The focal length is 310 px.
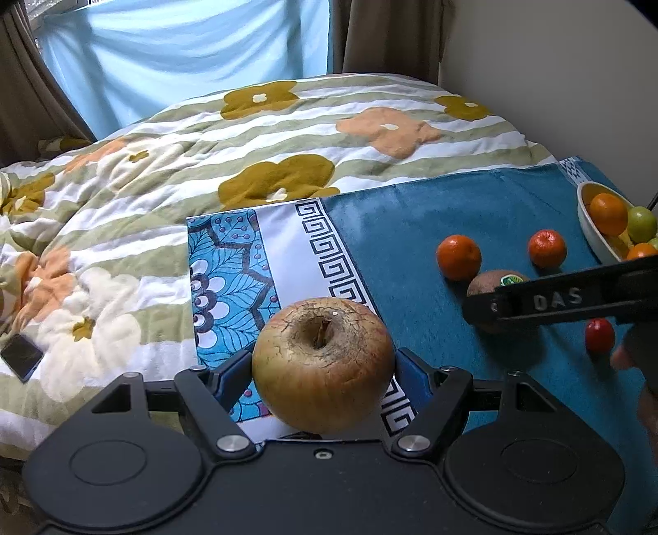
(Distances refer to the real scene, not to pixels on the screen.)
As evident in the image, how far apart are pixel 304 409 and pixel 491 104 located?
1.398 m

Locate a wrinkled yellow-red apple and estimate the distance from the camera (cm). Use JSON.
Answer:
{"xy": [323, 364], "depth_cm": 12.0}

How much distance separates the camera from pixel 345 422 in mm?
122

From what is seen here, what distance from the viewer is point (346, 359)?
121 mm

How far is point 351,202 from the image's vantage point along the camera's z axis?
290mm

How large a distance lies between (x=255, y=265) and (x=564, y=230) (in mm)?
341

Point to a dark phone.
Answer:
[21,356]

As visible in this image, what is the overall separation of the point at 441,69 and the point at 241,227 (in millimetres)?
1493

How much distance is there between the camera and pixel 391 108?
838 millimetres

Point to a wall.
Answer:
(554, 73)

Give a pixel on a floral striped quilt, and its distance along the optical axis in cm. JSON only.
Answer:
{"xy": [246, 136], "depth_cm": 75.4}

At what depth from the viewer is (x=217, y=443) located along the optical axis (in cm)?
6.0

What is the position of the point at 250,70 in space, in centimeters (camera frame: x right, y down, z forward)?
(-33.8, -99.7, 113.4)

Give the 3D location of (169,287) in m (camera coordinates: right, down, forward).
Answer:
(-0.258, 0.003, 0.470)

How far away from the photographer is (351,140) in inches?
27.78

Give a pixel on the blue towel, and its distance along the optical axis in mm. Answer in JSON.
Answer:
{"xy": [432, 231], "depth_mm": 266}

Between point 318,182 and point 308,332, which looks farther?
point 318,182

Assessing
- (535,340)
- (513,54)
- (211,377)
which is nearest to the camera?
(211,377)

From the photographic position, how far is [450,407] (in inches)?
2.97

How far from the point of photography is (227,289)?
228 mm

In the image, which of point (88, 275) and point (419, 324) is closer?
point (419, 324)

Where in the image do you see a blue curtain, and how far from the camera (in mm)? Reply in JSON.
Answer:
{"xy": [185, 54], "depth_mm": 952}

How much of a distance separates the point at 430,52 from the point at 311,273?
4.885ft
